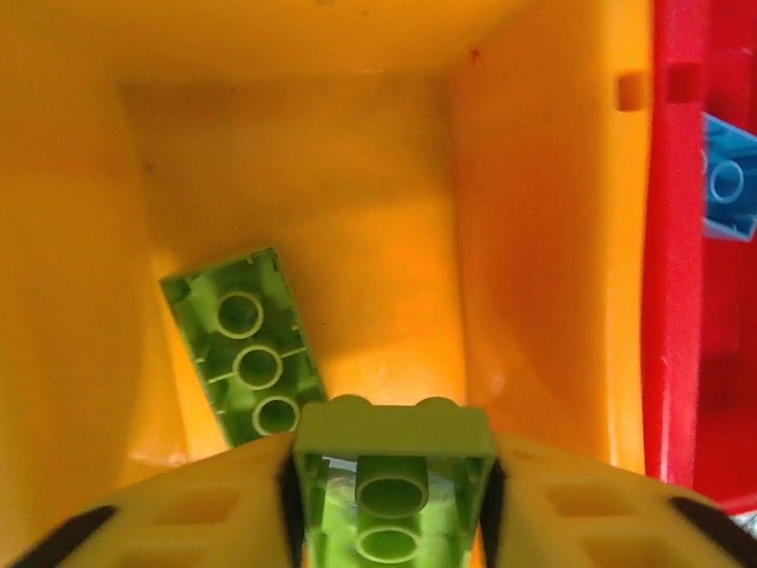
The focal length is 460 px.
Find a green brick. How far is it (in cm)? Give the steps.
Location: (392, 456)
Opposite edges: (299, 482), (487, 482)
Apparent size = 487 - 299 = 188 px
Actual size: about 3.1 cm
Distance from the camera = focal length * actual size / apparent size = 460 * 3.1 / 188 = 7.6 cm
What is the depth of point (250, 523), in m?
0.059
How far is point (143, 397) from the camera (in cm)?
11.9
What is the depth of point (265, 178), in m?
0.142
